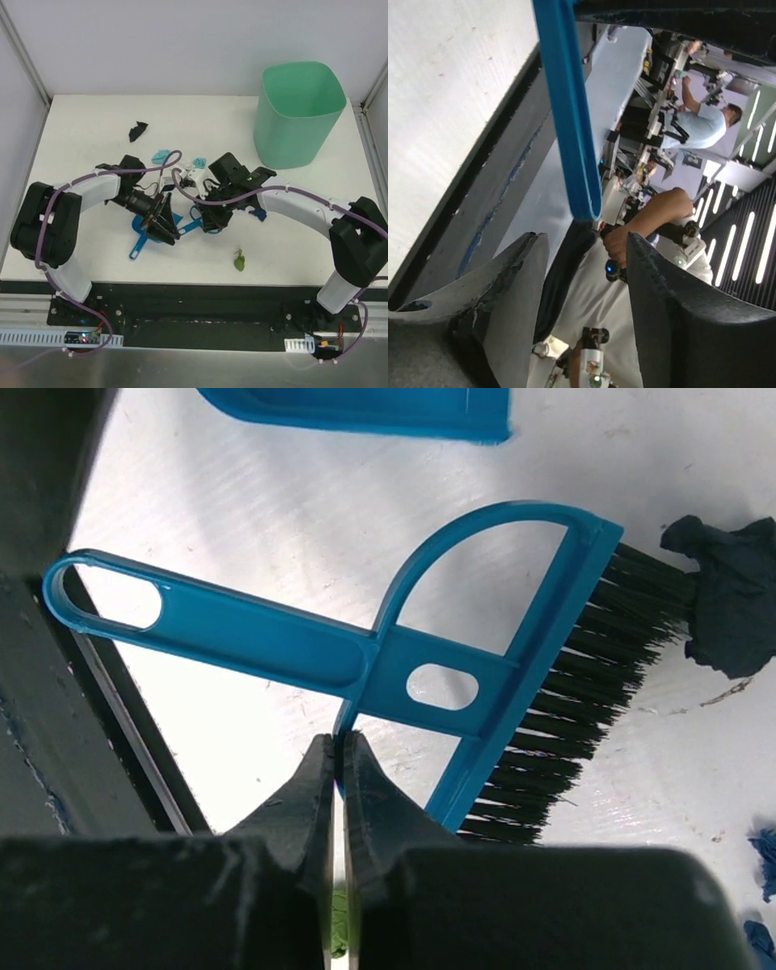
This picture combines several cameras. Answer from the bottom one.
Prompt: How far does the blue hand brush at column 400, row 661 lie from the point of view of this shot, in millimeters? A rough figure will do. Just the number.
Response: 136

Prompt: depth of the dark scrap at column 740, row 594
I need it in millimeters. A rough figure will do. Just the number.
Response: 169

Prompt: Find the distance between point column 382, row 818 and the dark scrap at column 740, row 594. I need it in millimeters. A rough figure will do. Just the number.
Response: 147

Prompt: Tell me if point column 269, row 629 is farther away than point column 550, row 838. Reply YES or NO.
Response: NO

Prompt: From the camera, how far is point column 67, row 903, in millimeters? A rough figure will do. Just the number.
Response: 29

